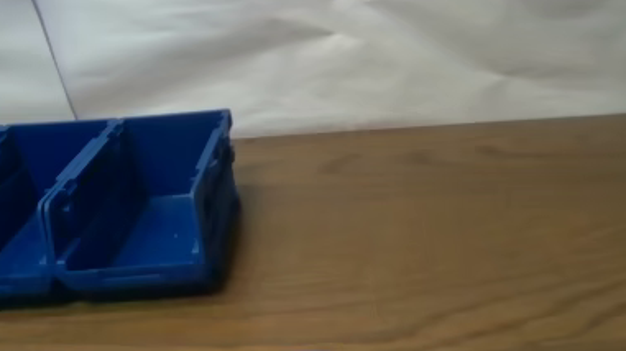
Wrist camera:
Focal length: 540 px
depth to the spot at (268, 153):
55.9 cm
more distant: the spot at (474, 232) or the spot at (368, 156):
The spot at (368, 156)
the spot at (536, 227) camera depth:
40.4 cm
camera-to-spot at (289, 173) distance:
51.9 cm
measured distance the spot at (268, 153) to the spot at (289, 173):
5.1 cm
